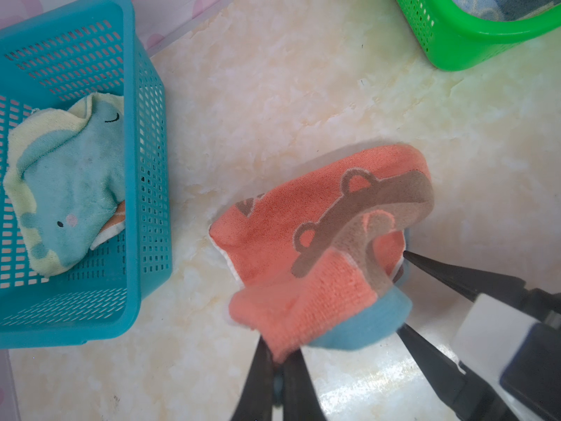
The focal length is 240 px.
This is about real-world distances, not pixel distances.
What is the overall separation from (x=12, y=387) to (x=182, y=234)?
35.4 cm

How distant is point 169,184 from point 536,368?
373mm

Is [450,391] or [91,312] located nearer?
[450,391]

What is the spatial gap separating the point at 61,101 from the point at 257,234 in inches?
15.48

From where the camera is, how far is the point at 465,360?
0.345 ft

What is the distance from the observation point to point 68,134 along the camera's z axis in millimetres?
313

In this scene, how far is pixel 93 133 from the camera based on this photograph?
313 mm

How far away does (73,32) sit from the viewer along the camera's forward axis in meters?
0.29

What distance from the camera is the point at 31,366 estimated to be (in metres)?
0.35

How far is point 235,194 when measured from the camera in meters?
0.32

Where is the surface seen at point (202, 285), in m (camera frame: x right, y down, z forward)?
(-0.105, 0.094, 0.315)

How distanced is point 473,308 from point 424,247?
0.558 feet

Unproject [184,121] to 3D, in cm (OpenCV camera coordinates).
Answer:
(-14.2, -12.3, 34.9)

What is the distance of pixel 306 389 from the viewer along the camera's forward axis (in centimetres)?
6.5

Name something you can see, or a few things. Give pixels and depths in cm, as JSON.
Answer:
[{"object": "coral bear towel", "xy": [298, 237], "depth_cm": 27.7}, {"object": "tabletop", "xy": [277, 91], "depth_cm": 32.6}]

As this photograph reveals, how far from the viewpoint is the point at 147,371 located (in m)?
0.32

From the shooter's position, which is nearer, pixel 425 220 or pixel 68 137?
pixel 425 220
